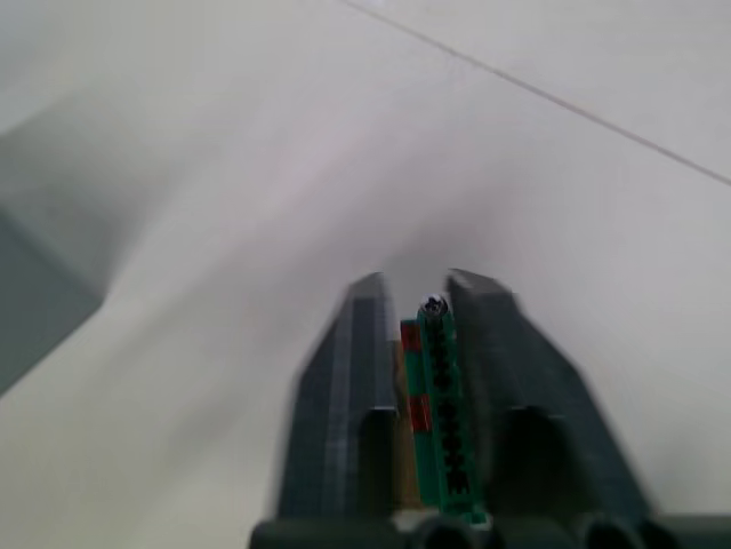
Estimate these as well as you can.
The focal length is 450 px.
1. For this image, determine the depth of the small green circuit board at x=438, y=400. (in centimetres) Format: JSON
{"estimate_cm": 8.8}
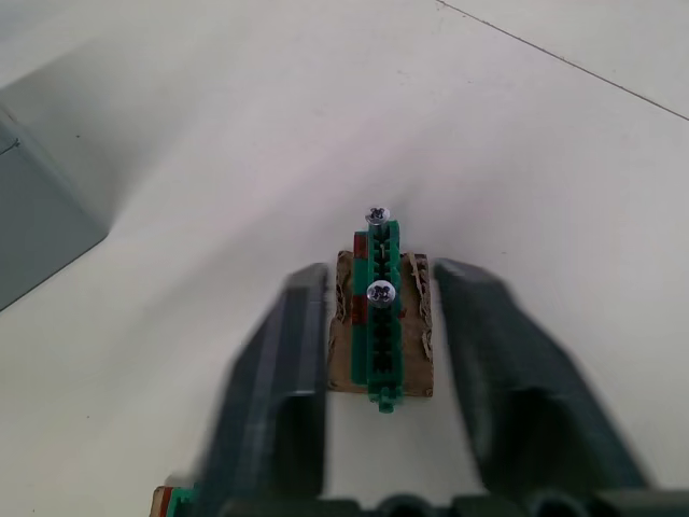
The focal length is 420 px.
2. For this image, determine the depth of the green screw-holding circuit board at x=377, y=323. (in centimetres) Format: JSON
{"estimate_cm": 10.3}
